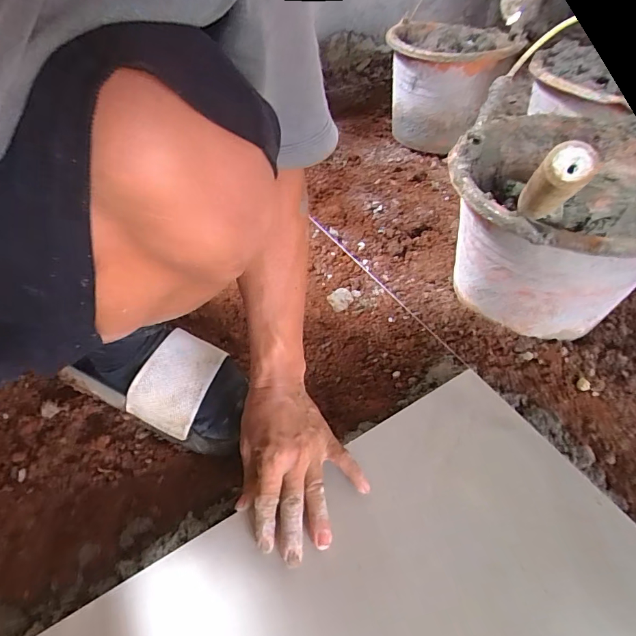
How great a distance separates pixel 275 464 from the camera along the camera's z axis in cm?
35.3

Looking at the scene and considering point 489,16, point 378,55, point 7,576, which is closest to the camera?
point 7,576

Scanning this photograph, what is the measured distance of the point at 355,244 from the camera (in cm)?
68.8

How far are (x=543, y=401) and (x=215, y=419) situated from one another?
0.365 metres

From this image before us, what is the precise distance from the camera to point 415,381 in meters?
0.497

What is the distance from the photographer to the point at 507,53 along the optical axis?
2.391 ft

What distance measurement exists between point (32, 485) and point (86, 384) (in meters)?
0.113

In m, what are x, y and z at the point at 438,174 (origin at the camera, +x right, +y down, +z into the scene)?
(0.238, -0.283, 0.819)

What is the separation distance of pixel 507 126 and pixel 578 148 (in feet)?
0.984

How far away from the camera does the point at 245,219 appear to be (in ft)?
0.667

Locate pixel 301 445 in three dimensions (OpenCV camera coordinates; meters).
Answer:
(-0.015, 0.113, 0.368)

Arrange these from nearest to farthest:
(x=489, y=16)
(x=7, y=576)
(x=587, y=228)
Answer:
1. (x=7, y=576)
2. (x=587, y=228)
3. (x=489, y=16)

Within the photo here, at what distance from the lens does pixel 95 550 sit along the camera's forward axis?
39.1 cm

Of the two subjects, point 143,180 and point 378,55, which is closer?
point 143,180

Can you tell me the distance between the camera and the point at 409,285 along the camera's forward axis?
2.001ft

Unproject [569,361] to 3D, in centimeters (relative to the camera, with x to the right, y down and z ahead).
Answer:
(30.7, 5.3, 50.6)

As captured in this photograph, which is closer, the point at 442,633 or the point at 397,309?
the point at 442,633

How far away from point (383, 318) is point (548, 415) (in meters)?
0.229

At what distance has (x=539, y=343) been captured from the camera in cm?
51.4

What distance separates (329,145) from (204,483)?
348mm

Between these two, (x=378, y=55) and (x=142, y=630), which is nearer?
(x=142, y=630)

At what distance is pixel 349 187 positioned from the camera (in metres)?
0.800

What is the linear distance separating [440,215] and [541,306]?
308 millimetres
